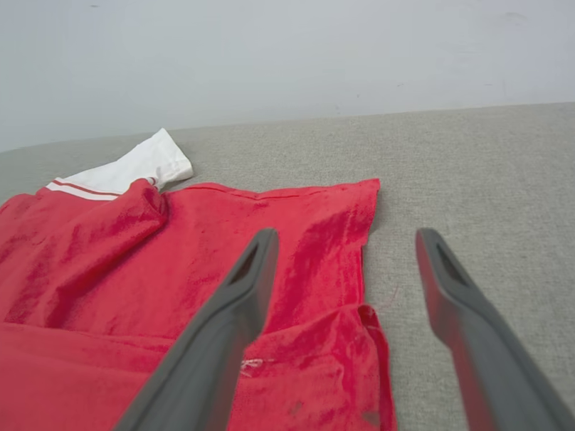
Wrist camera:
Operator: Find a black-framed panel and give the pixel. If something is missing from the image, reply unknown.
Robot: unknown
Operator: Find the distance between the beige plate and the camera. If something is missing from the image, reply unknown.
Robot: unknown
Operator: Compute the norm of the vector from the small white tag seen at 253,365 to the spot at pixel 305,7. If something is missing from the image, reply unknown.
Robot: 51.3 cm
